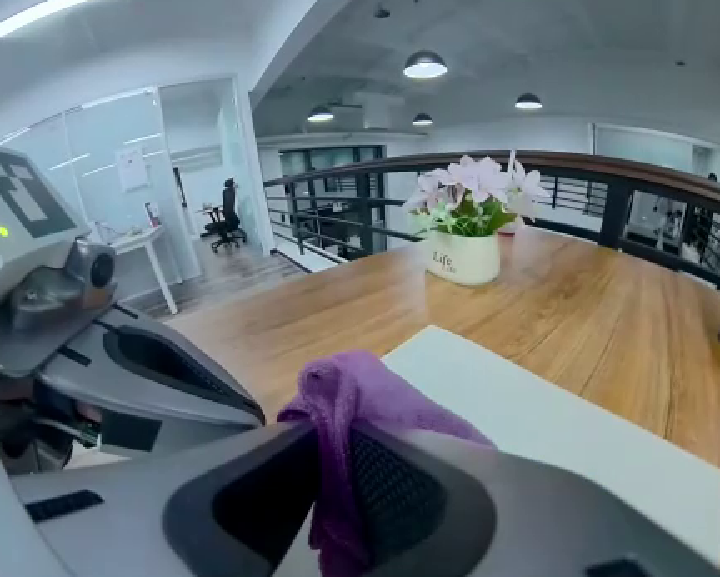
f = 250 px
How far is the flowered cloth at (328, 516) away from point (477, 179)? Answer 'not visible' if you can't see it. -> not visible
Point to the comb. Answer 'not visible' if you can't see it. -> not visible
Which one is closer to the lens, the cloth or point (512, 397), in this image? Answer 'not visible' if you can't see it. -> The cloth.
